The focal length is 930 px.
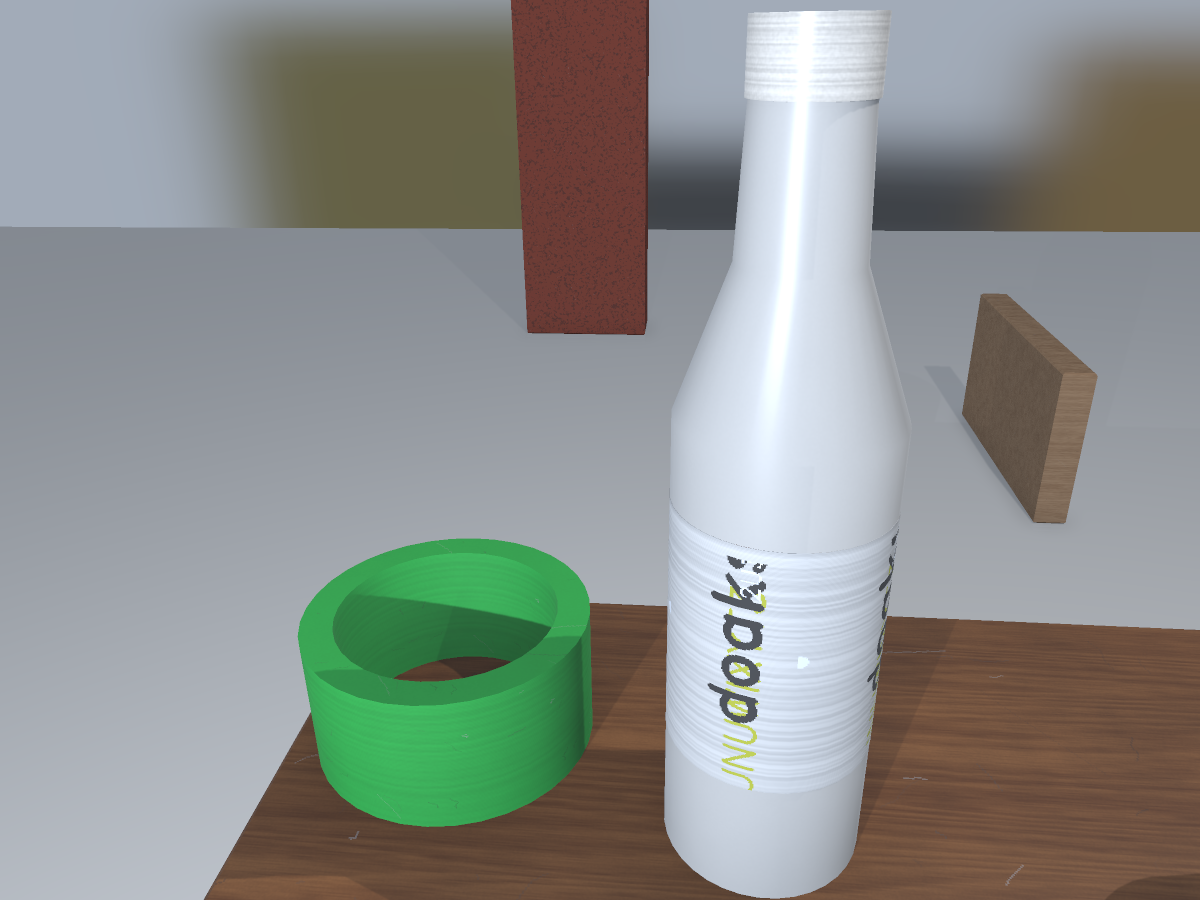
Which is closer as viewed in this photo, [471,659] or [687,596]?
[687,596]

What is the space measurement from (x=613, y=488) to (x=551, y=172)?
1248mm

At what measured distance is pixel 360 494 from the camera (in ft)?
6.628

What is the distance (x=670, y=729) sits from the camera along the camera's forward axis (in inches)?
10.64

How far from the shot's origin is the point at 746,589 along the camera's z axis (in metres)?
0.227

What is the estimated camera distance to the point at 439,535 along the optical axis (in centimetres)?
185.2

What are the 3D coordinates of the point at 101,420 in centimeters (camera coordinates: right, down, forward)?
(-130.5, -7.7, 243.0)

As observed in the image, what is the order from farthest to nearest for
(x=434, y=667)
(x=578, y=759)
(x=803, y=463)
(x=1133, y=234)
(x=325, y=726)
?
(x=1133, y=234) > (x=434, y=667) > (x=578, y=759) > (x=325, y=726) > (x=803, y=463)

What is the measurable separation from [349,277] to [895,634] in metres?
3.680

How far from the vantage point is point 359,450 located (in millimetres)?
2232

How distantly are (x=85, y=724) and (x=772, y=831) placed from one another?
1.397 meters

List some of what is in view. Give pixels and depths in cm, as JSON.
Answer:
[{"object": "bottle", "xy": [786, 481], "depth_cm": 21.2}]

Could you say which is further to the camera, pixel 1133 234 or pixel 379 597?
pixel 1133 234

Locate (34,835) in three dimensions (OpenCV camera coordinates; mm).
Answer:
(-715, 488, 1174)

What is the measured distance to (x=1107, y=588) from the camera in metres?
1.643

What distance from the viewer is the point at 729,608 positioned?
23.1cm

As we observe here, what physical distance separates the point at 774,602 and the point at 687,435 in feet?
0.150

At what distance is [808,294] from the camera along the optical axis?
20.6 cm
